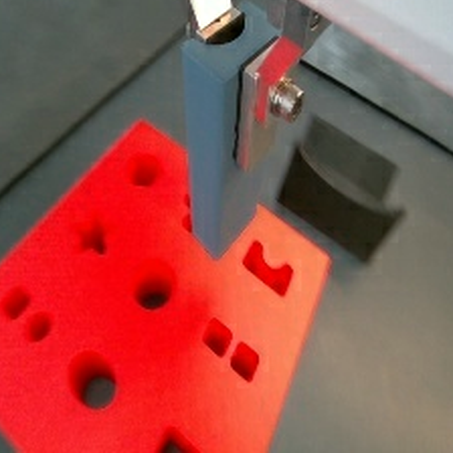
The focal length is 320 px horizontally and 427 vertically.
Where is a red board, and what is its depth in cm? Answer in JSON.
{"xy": [199, 352], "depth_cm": 24.1}
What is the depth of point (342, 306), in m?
0.33
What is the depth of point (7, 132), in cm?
33.7
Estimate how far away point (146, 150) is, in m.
0.33
